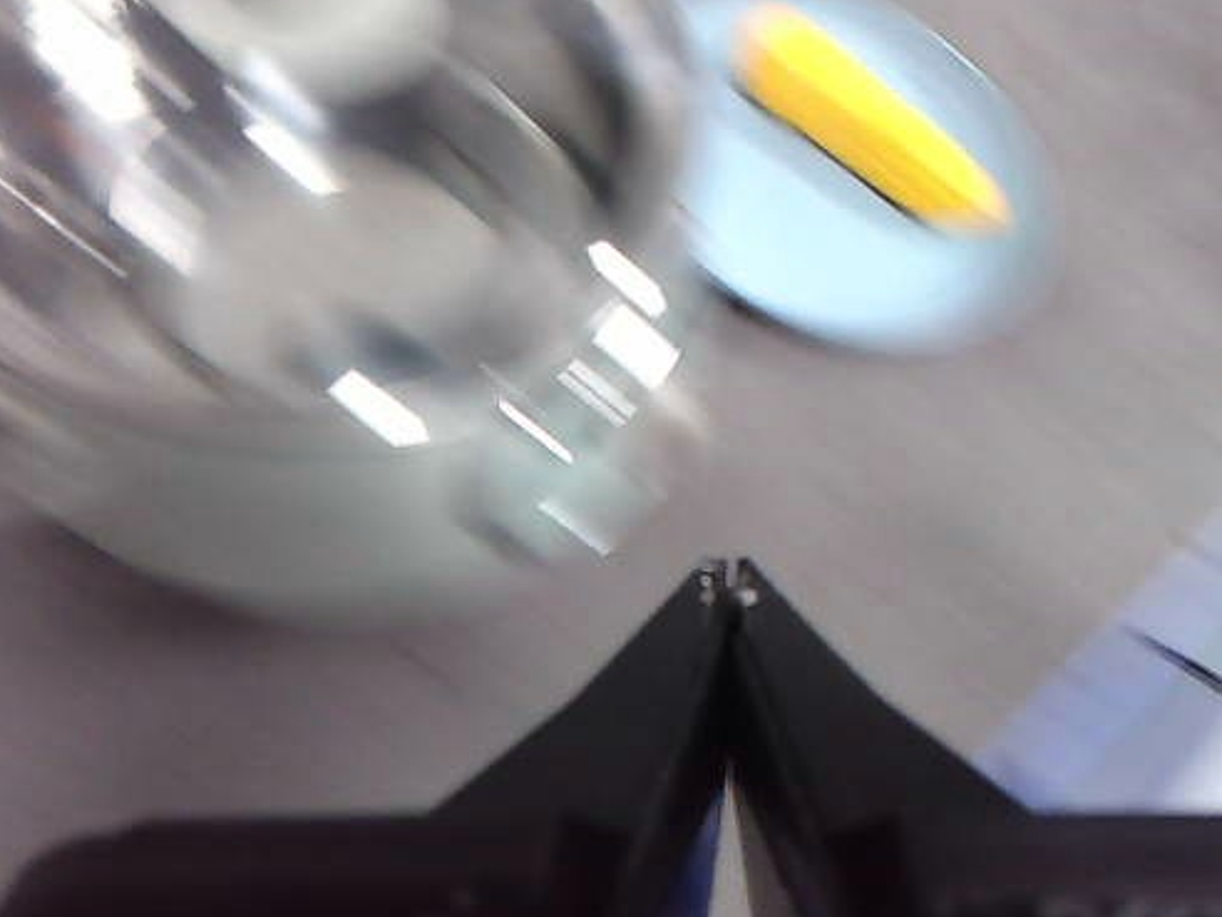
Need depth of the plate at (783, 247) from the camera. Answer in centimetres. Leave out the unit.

50.6

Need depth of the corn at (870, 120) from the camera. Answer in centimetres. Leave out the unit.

51.2

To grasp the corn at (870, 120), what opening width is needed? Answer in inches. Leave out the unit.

1.7

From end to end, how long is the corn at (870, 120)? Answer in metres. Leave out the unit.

0.152

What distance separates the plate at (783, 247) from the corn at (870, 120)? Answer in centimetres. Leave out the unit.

7.1

